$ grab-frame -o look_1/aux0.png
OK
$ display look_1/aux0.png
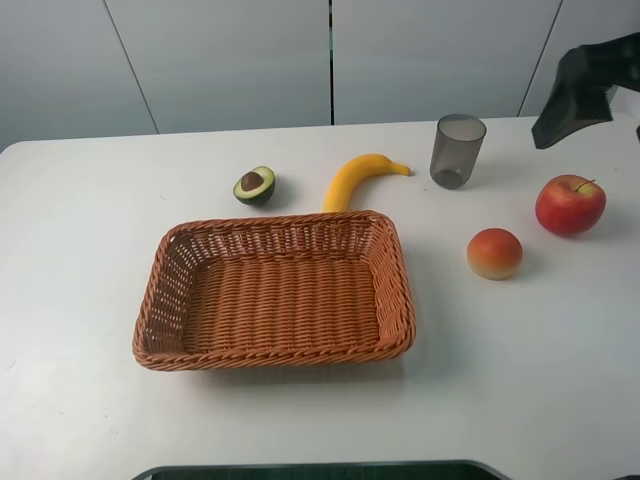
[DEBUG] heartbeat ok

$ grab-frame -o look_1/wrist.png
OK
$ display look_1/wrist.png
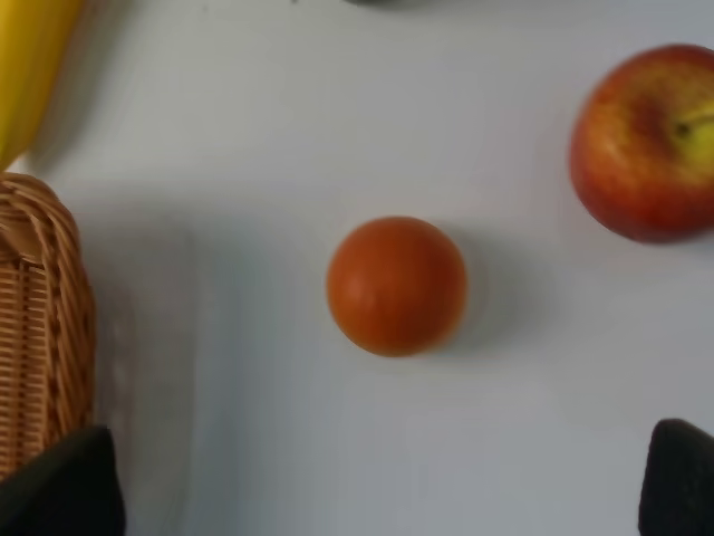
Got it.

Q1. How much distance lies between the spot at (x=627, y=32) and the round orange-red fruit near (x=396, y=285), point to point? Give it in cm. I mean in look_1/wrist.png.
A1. 19.1

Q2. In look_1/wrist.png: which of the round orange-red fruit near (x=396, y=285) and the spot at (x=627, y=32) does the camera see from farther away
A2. spot at (x=627, y=32)

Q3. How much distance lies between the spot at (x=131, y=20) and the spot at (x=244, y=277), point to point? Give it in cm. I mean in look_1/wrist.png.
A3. 16.5

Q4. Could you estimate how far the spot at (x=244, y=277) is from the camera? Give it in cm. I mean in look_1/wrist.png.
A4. 38.5

